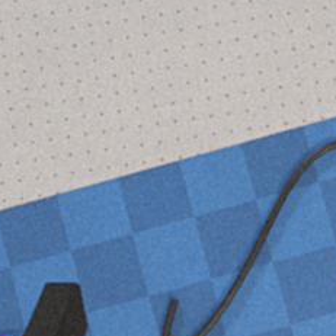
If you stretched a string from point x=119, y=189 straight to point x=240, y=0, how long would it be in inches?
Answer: Looks like 4.8 inches.
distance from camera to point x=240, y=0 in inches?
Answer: 17.9 inches, roughly.
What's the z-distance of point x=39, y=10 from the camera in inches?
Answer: 18.7 inches.
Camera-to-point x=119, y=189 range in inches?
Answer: Estimated at 18.0 inches.
